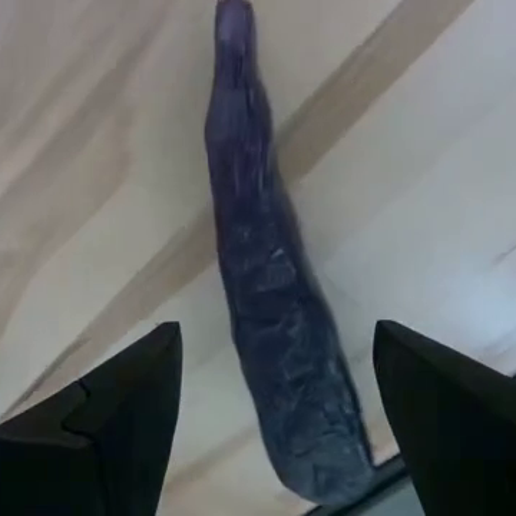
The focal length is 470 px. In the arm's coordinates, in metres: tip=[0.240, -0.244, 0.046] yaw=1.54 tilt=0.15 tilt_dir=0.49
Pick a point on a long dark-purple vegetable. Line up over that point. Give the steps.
Long dark-purple vegetable: pixel (268, 287)
Spot straight below the gripper: (265, 290)
Gap right in the picture ≈ 0.001 m
Gap up in the picture ≈ 0.000 m
Picture right, in the arm's axes = (cos(yaw), sin(yaw)) = (cos(1.54), sin(1.54)) = (0.031, 1.000)
Picture up, in the arm's axes = (-sin(yaw), cos(yaw)) = (-1.000, 0.031)
Move = gap right · picture right + gap up · picture up = 0.001 · (0.031, 1.000) + 0.000 · (-1.000, 0.031) = (0.000, 0.001) m
New position = tip + move = (0.240, -0.244) + (0.000, 0.001) = (0.240, -0.243) m
Length of the move = √(0.000² + 0.001²) = 0.001 m
Lined up to begin with (within 0.02 m)? 0.001 < 0.02, so yes
